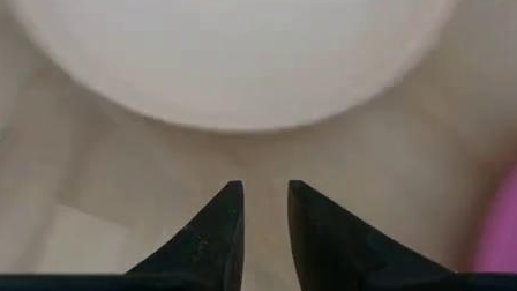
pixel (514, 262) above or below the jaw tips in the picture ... below
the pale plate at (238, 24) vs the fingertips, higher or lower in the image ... higher
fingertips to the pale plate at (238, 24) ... left: 1.0 centimeters, up: 4.0 centimeters and forward: 8.0 centimeters
